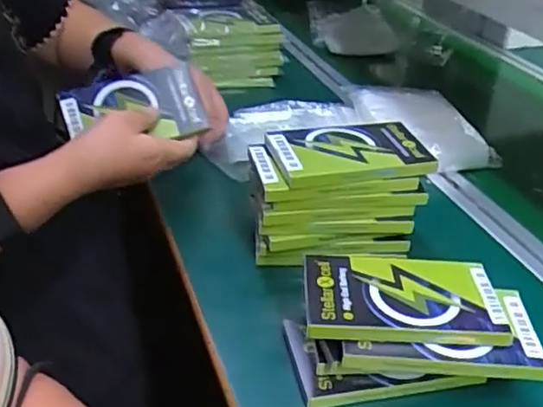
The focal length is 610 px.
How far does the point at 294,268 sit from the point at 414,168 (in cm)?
13.7

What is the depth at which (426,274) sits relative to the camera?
0.447 metres

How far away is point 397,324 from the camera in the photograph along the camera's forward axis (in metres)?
0.399

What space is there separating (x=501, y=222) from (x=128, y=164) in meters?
0.366

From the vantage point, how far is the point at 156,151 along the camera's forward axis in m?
0.558

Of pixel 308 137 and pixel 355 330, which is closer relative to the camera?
pixel 355 330

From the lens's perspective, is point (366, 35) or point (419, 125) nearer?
point (419, 125)

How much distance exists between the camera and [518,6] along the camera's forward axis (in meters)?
0.534

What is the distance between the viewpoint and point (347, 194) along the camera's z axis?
1.672 ft

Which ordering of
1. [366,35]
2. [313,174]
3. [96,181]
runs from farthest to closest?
[366,35] > [96,181] > [313,174]

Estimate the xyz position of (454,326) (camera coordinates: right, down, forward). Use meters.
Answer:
(0.119, 0.081, 0.397)

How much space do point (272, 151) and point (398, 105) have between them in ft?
0.856

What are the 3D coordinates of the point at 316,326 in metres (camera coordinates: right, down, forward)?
(0.029, 0.079, 0.393)

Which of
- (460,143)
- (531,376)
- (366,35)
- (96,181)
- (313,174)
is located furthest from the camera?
(366,35)

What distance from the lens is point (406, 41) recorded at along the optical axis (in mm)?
1045

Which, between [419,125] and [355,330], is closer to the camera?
[355,330]

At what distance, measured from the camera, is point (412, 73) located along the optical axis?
103.0 cm

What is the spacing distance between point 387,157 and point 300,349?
0.179 meters

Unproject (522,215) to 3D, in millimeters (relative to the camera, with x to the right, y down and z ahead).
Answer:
(276, 13, 667)

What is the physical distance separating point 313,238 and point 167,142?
0.534 feet

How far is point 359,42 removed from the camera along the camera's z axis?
1.080 meters

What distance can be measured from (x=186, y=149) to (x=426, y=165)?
22.7 centimetres

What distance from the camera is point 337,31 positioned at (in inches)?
41.82
